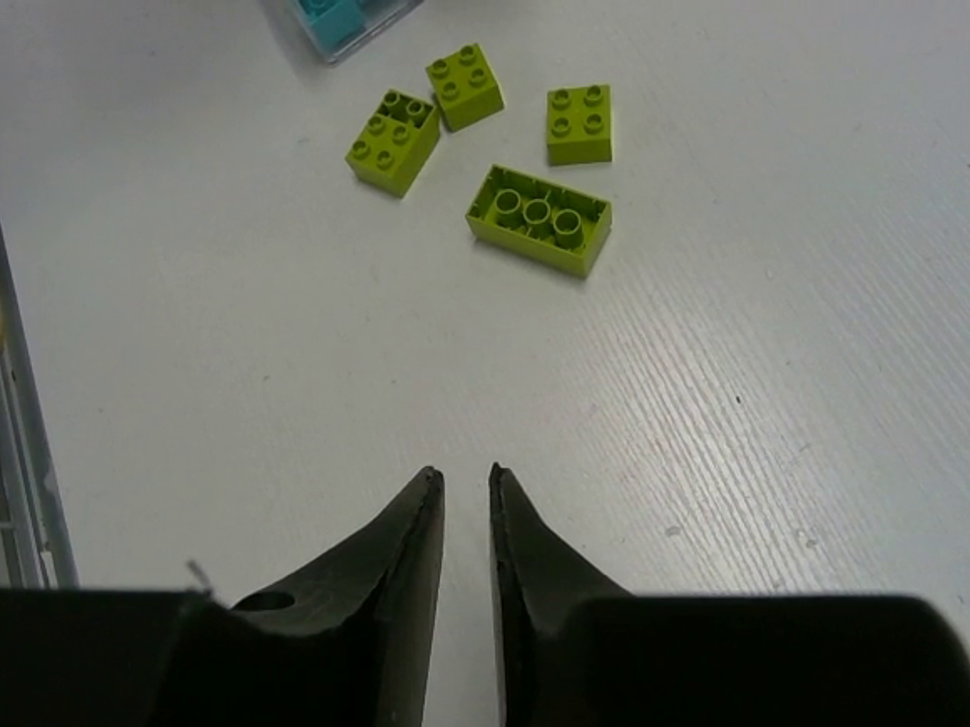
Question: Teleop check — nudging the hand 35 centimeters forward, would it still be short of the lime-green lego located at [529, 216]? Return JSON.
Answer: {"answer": false}

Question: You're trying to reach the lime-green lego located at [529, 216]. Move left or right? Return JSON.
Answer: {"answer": "right"}

